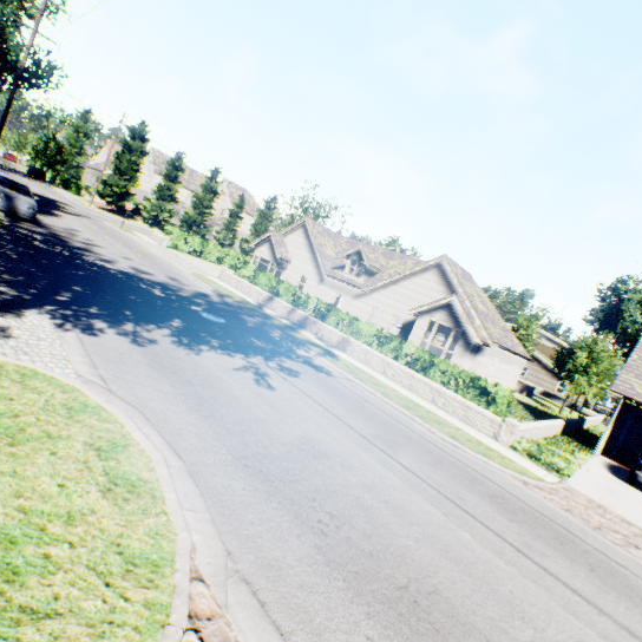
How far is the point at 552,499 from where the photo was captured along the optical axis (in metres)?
10.1

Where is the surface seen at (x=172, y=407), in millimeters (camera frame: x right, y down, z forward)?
(-2512, 1453, 6454)

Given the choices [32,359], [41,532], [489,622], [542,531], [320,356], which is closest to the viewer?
[41,532]

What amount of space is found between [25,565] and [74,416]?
7.57 ft

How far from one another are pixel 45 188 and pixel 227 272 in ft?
111

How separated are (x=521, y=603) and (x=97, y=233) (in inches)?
1071

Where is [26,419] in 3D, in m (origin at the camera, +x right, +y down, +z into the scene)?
(-3.52, 1.17, 4.54)

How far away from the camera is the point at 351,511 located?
5729 millimetres

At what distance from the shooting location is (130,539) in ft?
11.8

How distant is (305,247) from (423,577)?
32.9 meters

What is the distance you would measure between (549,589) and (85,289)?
41.0 ft

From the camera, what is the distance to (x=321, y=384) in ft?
38.5

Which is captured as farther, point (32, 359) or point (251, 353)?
point (251, 353)

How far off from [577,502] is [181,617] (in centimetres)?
1146

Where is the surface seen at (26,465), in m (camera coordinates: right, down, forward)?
(-3.00, 1.46, 3.90)

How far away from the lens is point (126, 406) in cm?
589

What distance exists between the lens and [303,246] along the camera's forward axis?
119 ft

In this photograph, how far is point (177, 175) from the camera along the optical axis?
50.5 metres

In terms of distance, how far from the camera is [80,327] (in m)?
8.09

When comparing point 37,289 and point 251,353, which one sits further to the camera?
point 251,353

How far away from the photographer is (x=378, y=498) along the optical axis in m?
6.44

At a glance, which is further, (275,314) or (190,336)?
(275,314)

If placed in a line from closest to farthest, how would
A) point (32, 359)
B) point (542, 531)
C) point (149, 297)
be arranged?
point (32, 359) < point (542, 531) < point (149, 297)
